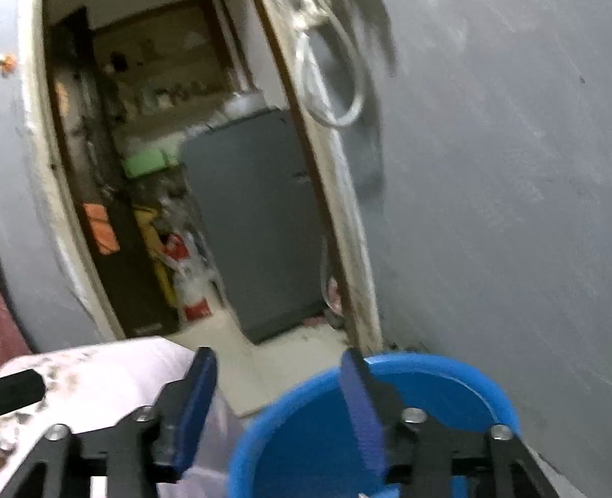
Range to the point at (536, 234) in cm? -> 41.2cm
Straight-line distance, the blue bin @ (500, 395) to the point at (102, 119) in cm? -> 175.9cm
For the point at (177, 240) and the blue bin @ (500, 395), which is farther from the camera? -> the point at (177, 240)
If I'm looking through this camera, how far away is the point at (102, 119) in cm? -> 123.4cm
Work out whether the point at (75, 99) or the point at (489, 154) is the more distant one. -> the point at (75, 99)
